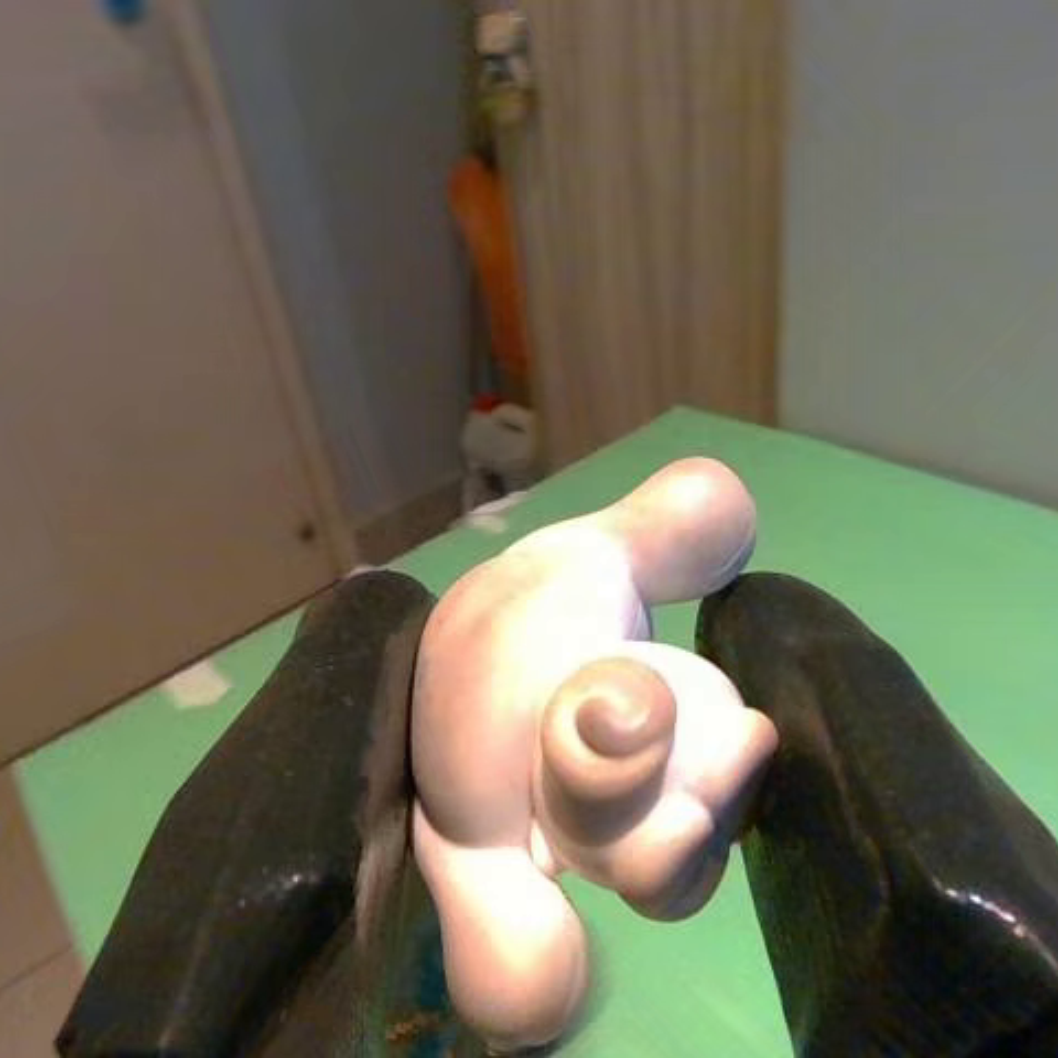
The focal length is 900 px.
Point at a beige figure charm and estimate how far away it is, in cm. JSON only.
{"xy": [583, 748], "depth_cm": 6.9}
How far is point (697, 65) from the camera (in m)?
0.794
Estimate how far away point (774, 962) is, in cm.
7.6
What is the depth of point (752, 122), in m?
0.778
